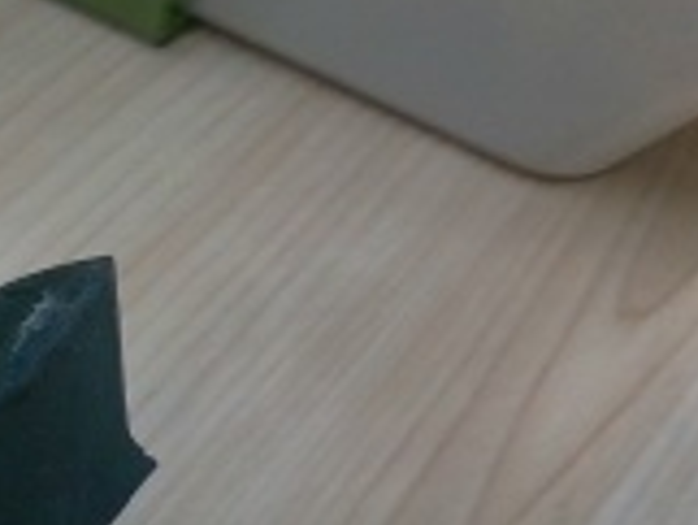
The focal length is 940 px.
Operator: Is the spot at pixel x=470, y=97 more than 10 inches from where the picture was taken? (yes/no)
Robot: No.
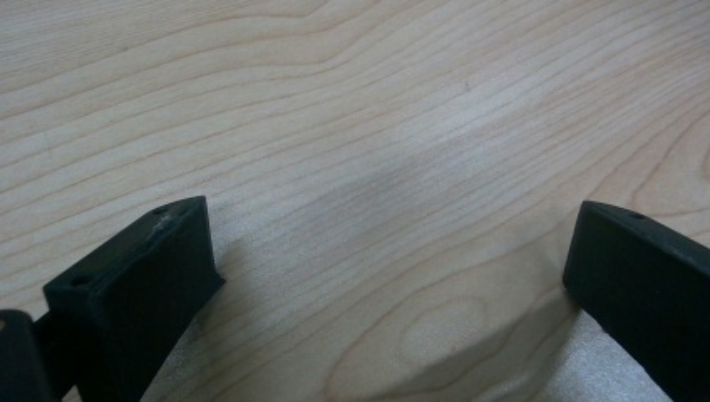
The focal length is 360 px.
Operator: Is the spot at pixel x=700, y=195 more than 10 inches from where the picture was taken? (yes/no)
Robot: No.
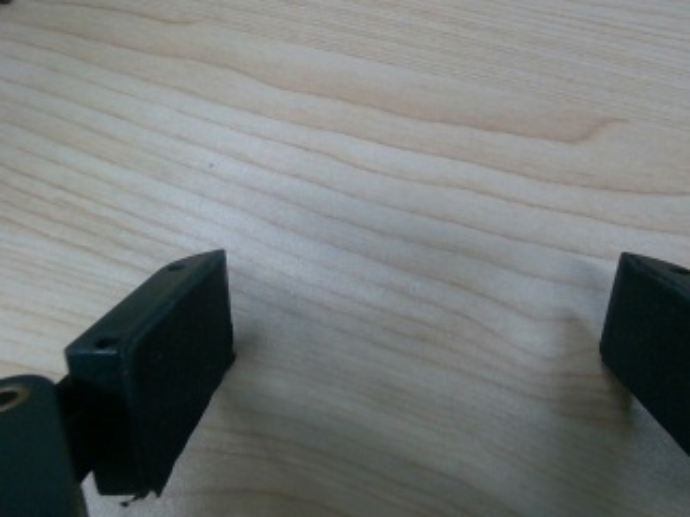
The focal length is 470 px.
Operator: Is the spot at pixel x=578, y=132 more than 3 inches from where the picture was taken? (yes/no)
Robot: Yes.
